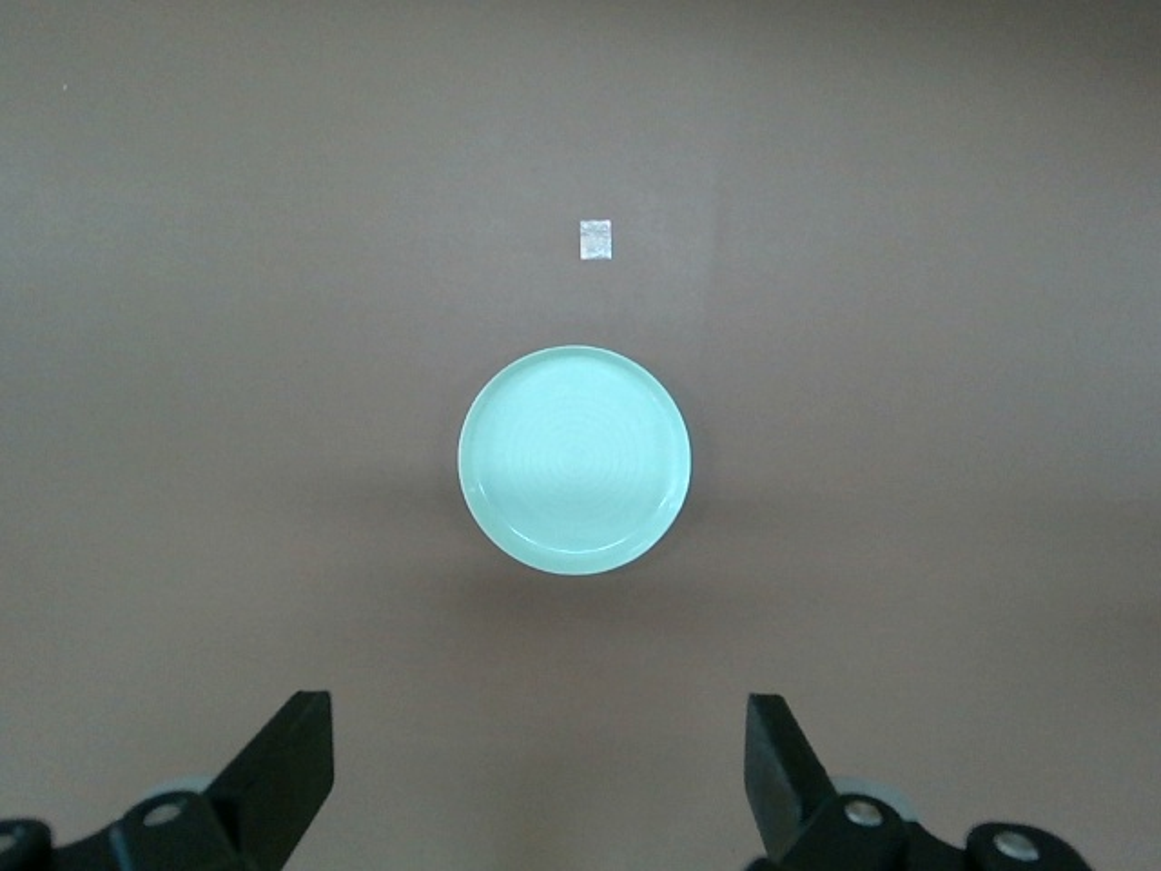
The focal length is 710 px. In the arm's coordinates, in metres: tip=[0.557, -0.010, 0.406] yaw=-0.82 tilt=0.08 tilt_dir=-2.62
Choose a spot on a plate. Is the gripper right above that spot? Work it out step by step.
Plate: pixel (574, 440)
Going straight down, the gripper lands at: (582, 435)
Offset right in the image ≈ -0.008 m
Offset up in the image ≈ -0.004 m
Image right, in the arm's axes = (cos(yaw), sin(yaw)) = (cos(-0.82), sin(-0.82)) = (0.682, -0.731)
Image up, in the arm's axes = (-sin(yaw), cos(yaw)) = (0.731, 0.682)
Move = offset right · image right + offset up · image up = -0.008 · (0.682, -0.731) + (-0.004) · (0.731, 0.682) = (-0.008, 0.003) m
New position = tip + move = (0.557, -0.010) + (-0.008, 0.003) = (0.549, -0.007) m
Distance to move = √((-0.008)² + 0.003²) = 0.009 m
Lined up (within 0.02 m)? 0.009 < 0.02, so yes
